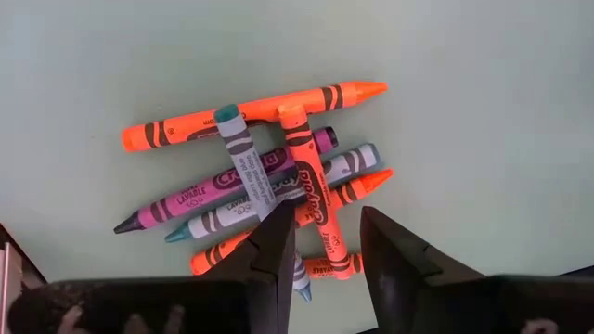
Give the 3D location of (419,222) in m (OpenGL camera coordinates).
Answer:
(0.052, -0.023, -0.129)

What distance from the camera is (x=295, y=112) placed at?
0.300ft

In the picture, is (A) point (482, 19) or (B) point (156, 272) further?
(B) point (156, 272)

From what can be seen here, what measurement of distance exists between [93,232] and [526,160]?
174mm

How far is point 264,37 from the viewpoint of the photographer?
0.093 meters

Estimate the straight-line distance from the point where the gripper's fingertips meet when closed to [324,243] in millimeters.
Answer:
12

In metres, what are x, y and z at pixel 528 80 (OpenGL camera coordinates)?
(0.084, 0.032, -0.108)

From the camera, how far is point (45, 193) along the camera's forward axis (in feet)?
0.346

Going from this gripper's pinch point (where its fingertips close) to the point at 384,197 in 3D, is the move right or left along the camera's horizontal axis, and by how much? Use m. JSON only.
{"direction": "right", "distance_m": 0.025}

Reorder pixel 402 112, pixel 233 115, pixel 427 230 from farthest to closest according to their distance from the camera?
pixel 427 230, pixel 402 112, pixel 233 115

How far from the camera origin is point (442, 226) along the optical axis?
0.430ft

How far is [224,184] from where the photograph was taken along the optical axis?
0.333ft

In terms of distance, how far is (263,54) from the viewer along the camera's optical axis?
0.311 feet

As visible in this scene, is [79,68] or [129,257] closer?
[79,68]

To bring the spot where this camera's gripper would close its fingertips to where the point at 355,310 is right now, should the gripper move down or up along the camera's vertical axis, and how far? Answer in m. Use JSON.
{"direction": "down", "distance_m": 0.051}

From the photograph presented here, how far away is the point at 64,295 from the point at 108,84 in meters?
0.077

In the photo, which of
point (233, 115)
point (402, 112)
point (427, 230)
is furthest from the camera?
point (427, 230)

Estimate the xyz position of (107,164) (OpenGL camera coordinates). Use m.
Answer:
(-0.066, 0.002, -0.103)

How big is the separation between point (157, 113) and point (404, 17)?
0.086 meters

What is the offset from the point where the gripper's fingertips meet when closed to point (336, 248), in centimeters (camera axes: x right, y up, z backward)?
(0.4, -1.2, -0.7)

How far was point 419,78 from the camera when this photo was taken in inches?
4.06

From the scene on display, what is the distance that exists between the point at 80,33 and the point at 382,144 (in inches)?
4.06

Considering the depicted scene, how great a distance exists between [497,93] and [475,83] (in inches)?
0.41

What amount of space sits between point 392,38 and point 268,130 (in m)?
0.051

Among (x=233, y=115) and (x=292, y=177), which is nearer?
(x=233, y=115)

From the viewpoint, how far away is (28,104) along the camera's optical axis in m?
0.093

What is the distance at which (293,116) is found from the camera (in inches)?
3.61
